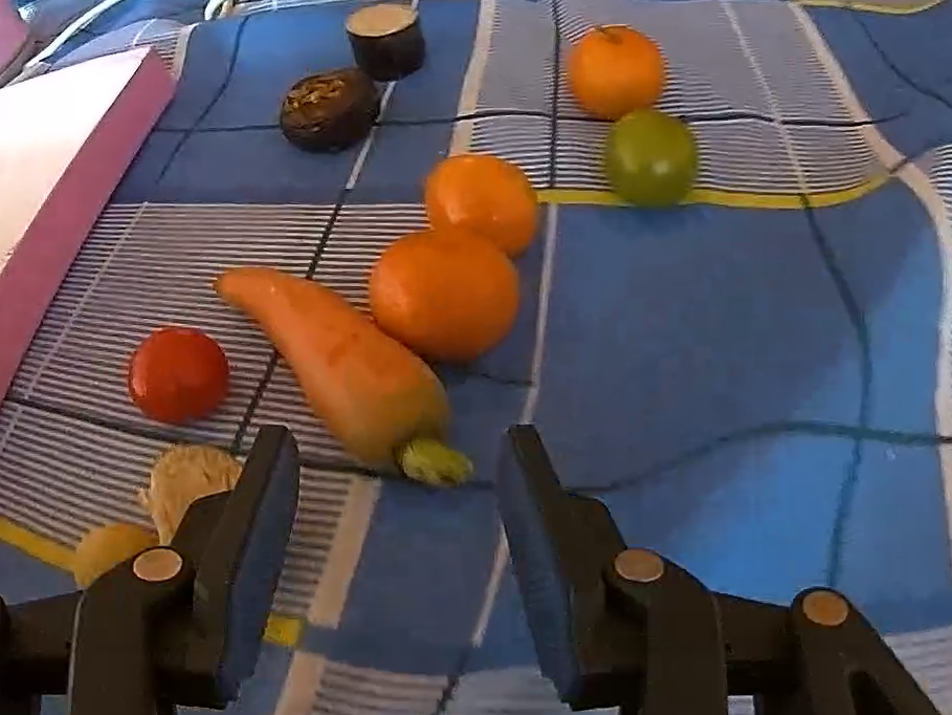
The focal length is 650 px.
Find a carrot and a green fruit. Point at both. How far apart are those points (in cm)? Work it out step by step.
Carrot: at (371, 391), depth: about 15.3 cm
Green fruit: at (650, 159), depth: about 19.5 cm
Offset in the image plane: about 11.0 cm
Depth offset = 19.5 - 15.3 = 4.2 cm
Straight-line distance = sqrt(offset in the image plane^2 + depth offset^2) = sqrt(11.0^2 + 4.2^2) = 11.8 cm
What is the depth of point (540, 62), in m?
0.282
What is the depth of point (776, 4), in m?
0.278
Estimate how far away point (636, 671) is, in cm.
6.2
